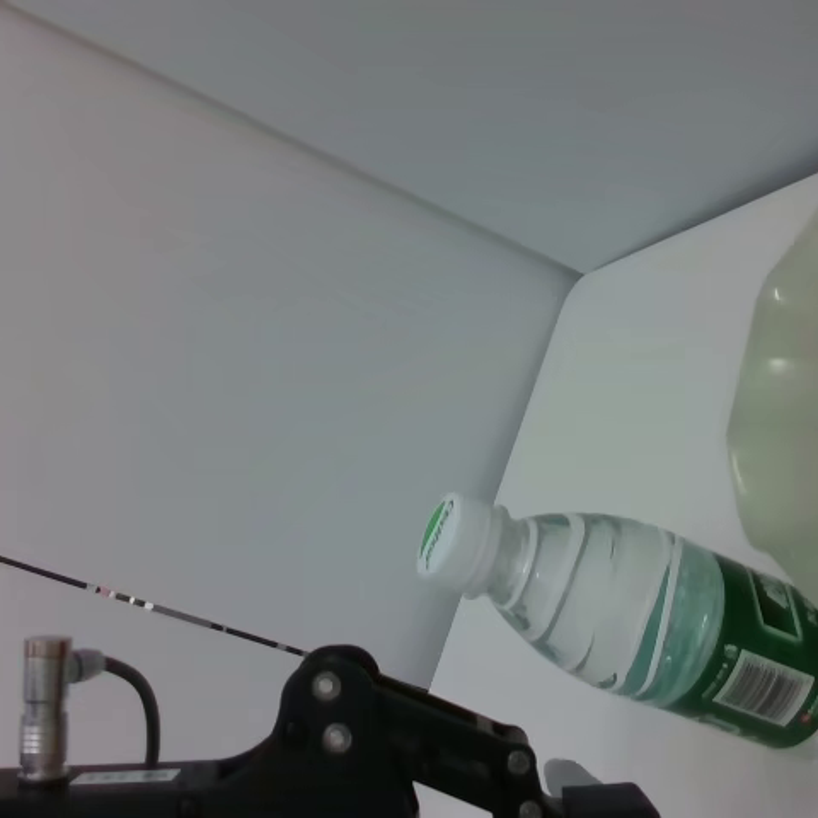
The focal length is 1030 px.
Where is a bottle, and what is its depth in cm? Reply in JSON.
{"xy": [639, 612], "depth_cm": 34.2}
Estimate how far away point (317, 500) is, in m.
0.78
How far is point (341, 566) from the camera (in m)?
0.79
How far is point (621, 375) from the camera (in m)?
0.69
